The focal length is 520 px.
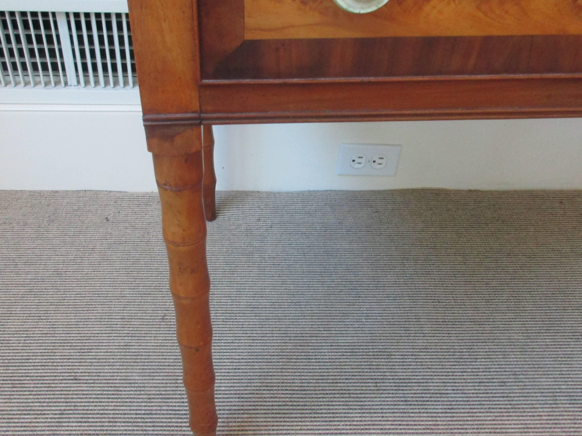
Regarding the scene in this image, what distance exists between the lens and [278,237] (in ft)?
3.70

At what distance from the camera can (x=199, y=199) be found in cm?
52

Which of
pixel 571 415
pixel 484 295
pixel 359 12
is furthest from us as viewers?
pixel 484 295

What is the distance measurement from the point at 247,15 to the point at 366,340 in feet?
2.11

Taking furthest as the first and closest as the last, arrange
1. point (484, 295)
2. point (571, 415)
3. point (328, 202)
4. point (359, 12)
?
1. point (328, 202)
2. point (484, 295)
3. point (571, 415)
4. point (359, 12)

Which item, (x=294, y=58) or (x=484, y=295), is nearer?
(x=294, y=58)

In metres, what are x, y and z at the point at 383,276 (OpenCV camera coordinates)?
(0.18, 0.11, 1.05)

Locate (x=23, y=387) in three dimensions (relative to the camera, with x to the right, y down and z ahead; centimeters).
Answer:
(-42, 27, 80)

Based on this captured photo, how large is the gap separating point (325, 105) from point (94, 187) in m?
0.89

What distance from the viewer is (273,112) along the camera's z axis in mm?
480

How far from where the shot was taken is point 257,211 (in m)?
1.19

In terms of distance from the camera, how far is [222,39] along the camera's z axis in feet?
1.42

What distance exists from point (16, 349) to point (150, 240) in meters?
0.34

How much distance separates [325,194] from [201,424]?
2.26ft

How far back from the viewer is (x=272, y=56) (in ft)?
1.47

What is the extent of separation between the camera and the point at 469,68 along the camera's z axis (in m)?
0.48

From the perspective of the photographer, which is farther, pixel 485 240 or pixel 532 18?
pixel 485 240

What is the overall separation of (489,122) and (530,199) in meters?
0.22

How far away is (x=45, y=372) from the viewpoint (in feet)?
2.70

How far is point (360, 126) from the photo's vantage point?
1178 mm

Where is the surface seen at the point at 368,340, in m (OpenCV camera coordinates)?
(0.13, 0.21, 0.92)

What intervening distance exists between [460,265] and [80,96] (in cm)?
87

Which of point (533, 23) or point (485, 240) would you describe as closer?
point (533, 23)
